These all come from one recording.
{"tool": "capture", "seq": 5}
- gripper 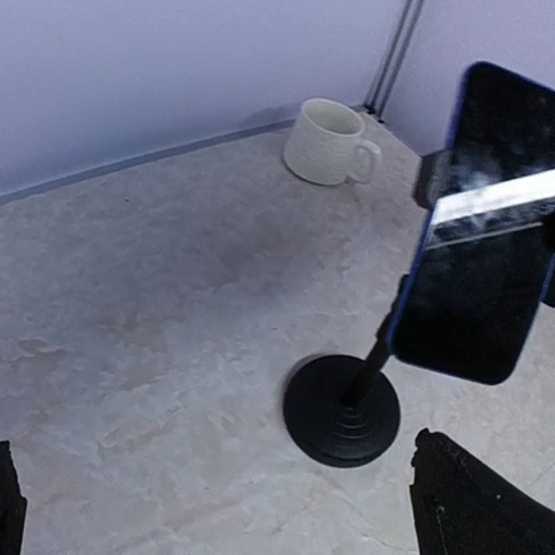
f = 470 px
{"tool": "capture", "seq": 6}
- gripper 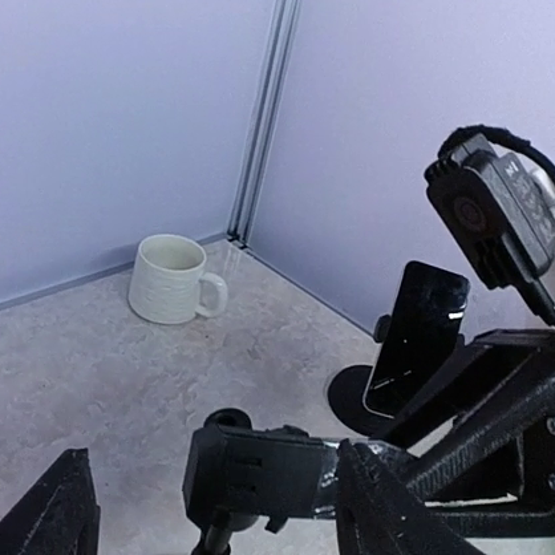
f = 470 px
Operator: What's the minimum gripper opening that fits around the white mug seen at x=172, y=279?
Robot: 0.120 metres
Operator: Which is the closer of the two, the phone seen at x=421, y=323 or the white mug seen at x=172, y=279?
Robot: the phone
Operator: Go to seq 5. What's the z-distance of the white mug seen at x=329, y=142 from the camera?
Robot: 0.588 metres
